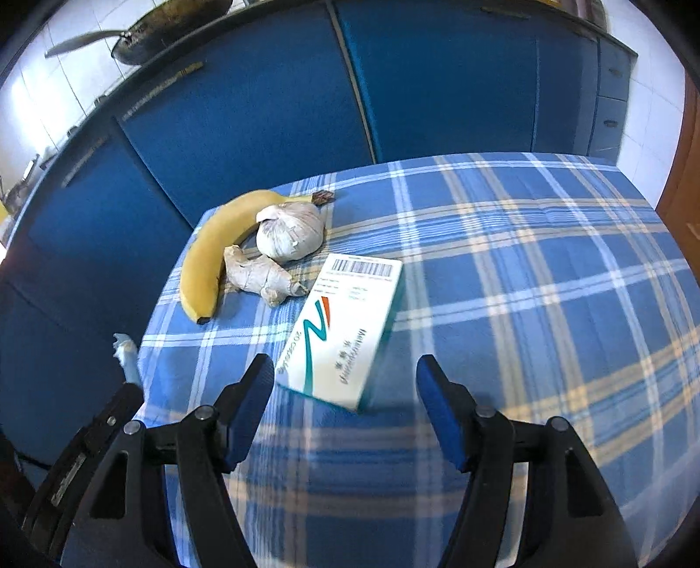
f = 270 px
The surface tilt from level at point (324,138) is 89 deg.
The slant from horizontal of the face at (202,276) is 40 deg.
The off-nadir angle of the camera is 39 deg.
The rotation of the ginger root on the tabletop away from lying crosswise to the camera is 36 deg.
